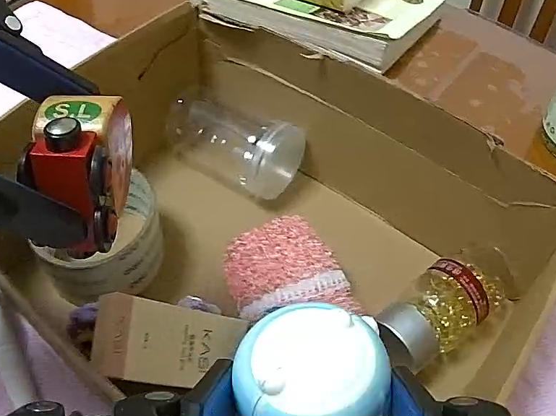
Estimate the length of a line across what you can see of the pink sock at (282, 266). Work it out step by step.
Actual size: about 6.8 cm
Endpoints: (223, 271), (338, 262)
Apparent size = sqrt((338 - 223)^2 + (271 - 262)^2) = 115 px
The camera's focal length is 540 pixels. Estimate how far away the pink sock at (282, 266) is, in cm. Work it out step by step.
Distance from the camera = focal length * actual size / apparent size = 540 * 6.8 / 115 = 31.9 cm
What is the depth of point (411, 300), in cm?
29.4
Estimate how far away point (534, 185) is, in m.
0.276
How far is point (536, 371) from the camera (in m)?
0.315
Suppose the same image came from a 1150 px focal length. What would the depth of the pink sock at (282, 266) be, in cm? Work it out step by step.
Distance from the camera = focal length * actual size / apparent size = 1150 * 6.8 / 115 = 68.0 cm
